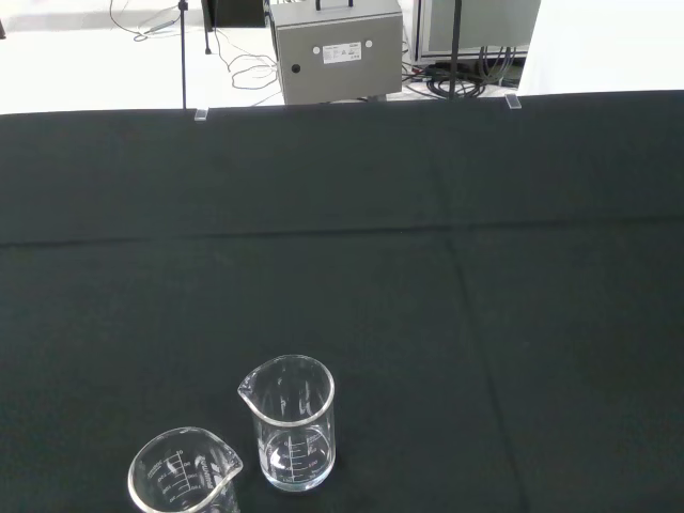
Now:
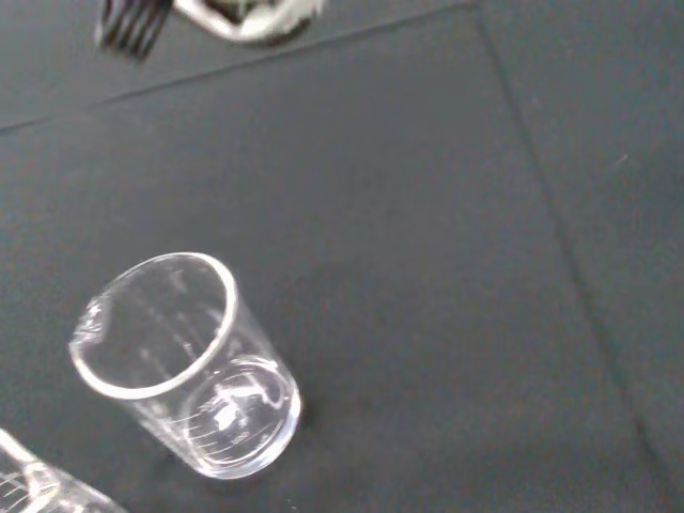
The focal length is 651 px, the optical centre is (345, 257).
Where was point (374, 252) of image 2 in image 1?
[381, 373]
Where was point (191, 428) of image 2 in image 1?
[292, 452]
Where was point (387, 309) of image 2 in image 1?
[388, 408]
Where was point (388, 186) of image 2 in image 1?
[390, 333]
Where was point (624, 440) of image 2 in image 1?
[514, 498]
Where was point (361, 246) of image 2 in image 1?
[373, 367]
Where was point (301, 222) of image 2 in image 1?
[335, 346]
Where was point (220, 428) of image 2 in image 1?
[305, 456]
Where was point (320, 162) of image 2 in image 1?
[347, 309]
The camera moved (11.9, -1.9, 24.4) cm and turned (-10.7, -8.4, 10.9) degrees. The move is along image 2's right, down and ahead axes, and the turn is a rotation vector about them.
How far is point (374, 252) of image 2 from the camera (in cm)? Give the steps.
In image 1: (381, 373)
Lens distortion: small
Without the rotation = (381, 373) rotated by (10.7, 8.4, -10.9) degrees = (487, 234)
Disparity in x = 487 - 374 = 113 px
Pixels from centre = 487 - 345 = 142 px
Depth = (focal length · move right - pixels from centre · move ahead) / disparity = (651 · 11.9 - 142 · 24.4) / 113 = (7746.9 - 3464.8) / 113 = 4282.1 / 113 = 37.9 cm
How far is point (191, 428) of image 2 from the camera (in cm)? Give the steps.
In image 1: (292, 452)
Lens distortion: small
Without the rotation = (292, 452) rotated by (10.7, 8.4, -10.9) degrees = (413, 323)
Disparity in x = 413 - 191 = 222 px
Pixels from centre = 413 - 345 = 68 px
Depth = (focal length · move right - pixels from centre · move ahead) / disparity = (651 · 11.9 - 68 · 24.4) / 222 = (7746.9 - 1659.2) / 222 = 6087.7 / 222 = 27.4 cm
